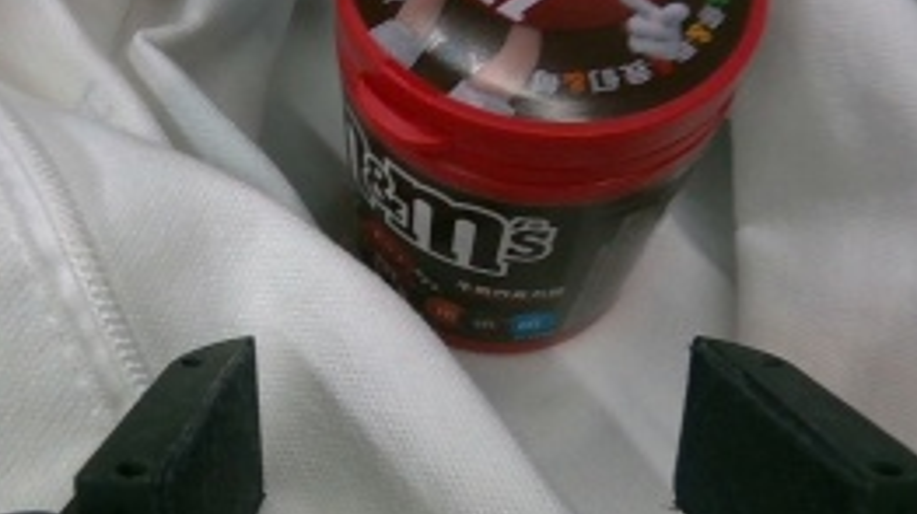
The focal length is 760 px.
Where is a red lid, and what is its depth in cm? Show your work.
Location: (547, 40)
Endpoints: (341, 62), (747, 62)
Apparent size = 747 - 341 = 406 px
Real size ≈ 5.7 cm
Depth = focal length × real size / apparent size = 760 × 5.7 / 406 = 10.7 cm
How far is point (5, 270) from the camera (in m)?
0.110
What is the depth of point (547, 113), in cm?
10.0
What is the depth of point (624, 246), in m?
0.132
